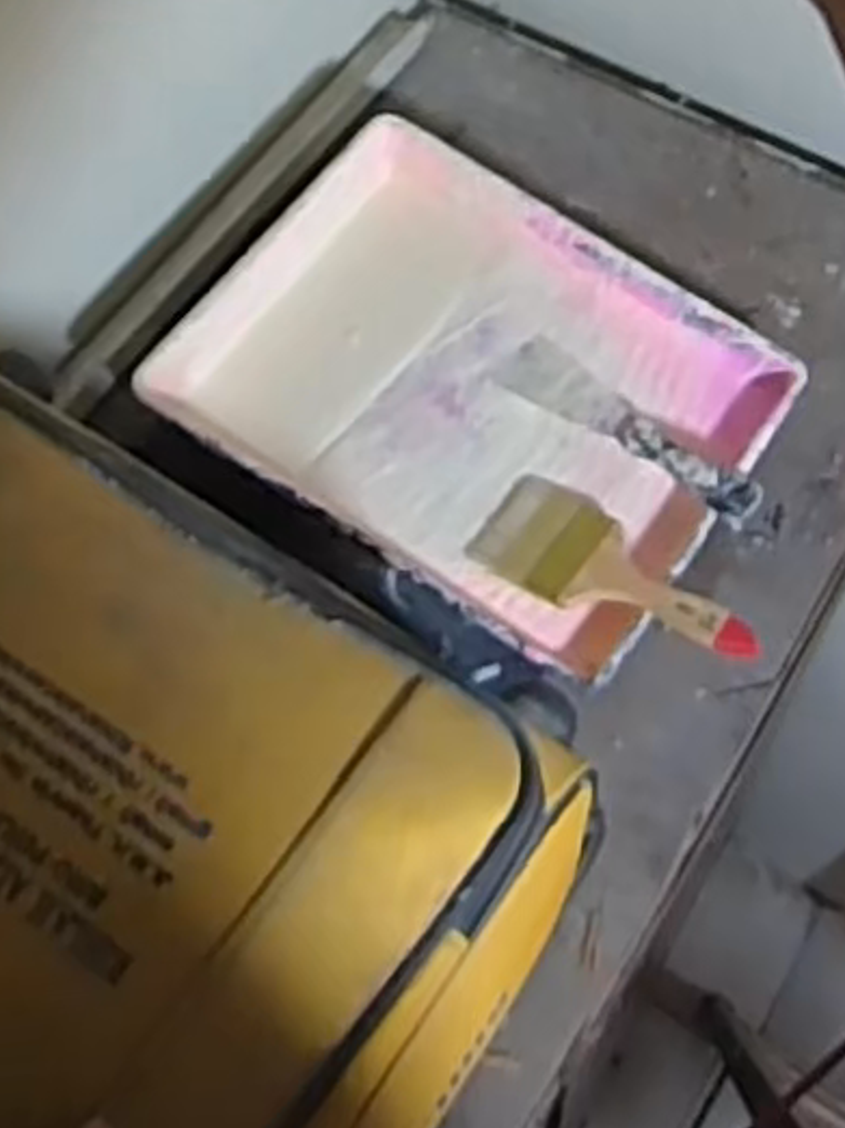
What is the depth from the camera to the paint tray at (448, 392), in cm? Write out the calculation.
Edges: (255, 240), (704, 535)
True size across the view ≈ 36.5 cm
Size in the image = sqrt((704 - 255)^2 + (535 - 240)^2) = 537 px
Focal length ≈ 1400 px
Distance from the camera = focal length * true size / size in the image = 1400 * 36.5 / 537 = 95.2 cm
